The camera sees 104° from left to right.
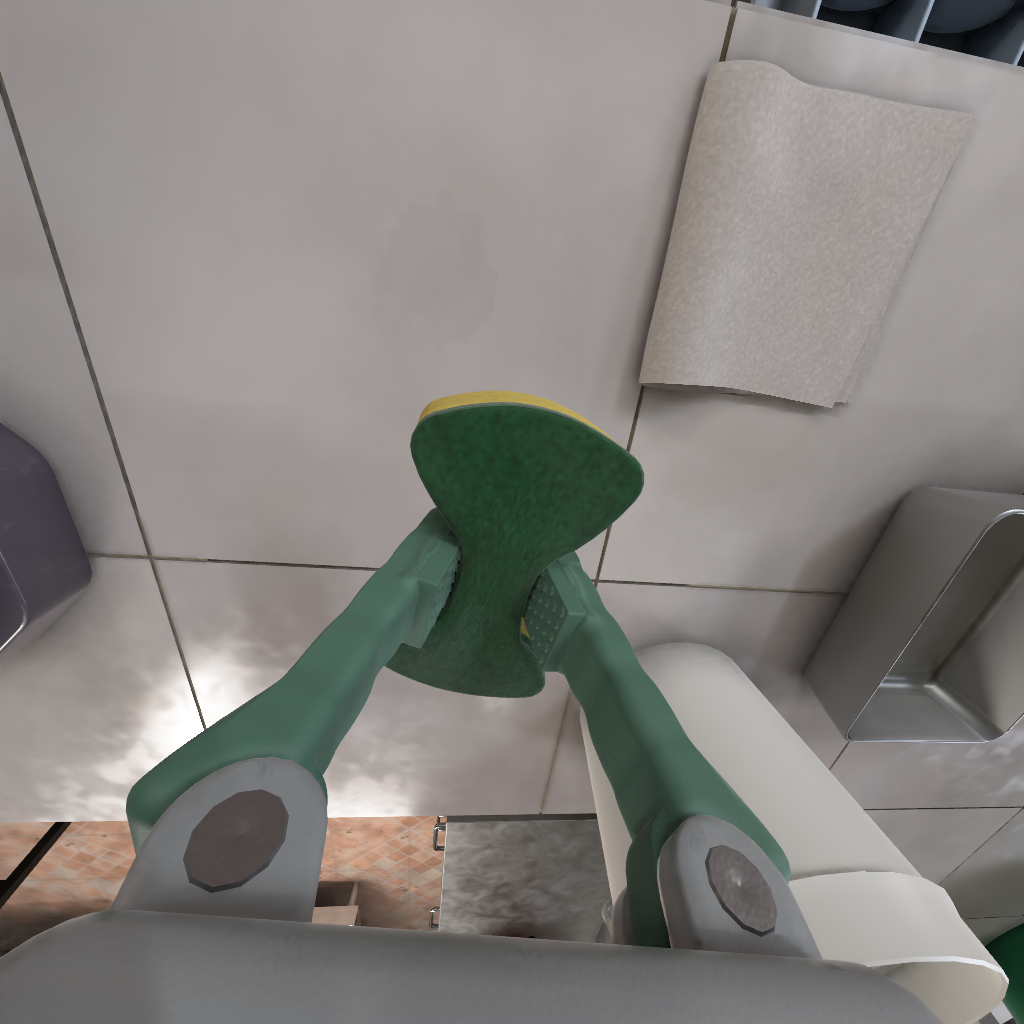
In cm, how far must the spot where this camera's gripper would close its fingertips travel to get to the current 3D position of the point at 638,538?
19.9

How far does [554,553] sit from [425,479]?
4.1 centimetres

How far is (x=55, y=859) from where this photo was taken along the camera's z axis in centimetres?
215.8

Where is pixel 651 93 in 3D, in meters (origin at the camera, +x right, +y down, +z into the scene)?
(0.069, -0.207, 0.195)

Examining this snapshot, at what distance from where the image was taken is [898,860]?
212 millimetres

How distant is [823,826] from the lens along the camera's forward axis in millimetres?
215

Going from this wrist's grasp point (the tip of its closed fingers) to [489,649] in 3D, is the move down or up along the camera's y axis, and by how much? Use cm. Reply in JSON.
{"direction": "down", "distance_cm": 3.1}

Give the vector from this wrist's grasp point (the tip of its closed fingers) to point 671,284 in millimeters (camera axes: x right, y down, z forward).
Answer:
(95, -141, 85)

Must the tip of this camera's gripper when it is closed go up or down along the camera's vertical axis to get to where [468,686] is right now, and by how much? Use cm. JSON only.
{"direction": "down", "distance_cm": 4.8}

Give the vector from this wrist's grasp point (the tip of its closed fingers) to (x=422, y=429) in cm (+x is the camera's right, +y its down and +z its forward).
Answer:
(-1.5, -3.3, -4.1)

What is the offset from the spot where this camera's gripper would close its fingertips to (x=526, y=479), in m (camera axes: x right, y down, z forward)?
(0.010, -0.022, -0.033)

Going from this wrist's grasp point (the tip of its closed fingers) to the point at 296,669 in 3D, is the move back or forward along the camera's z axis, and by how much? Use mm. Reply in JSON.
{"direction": "back", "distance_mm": 69}

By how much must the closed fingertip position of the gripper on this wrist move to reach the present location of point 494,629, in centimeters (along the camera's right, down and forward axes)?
(0.1, 2.3, -1.2)

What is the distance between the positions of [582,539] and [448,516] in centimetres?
3.7

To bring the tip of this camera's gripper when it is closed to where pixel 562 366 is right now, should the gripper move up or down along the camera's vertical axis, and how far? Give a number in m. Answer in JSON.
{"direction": "up", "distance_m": 0.104}

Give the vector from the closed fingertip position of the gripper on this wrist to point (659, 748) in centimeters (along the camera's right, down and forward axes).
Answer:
(3.4, 3.1, -6.2)

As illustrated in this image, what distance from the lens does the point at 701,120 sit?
195mm

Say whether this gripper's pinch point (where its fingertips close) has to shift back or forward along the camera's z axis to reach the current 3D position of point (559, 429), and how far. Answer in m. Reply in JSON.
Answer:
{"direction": "back", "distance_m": 0.038}

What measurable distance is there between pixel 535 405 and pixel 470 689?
3.89 inches

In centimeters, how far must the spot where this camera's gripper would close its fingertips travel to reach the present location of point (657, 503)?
19.6
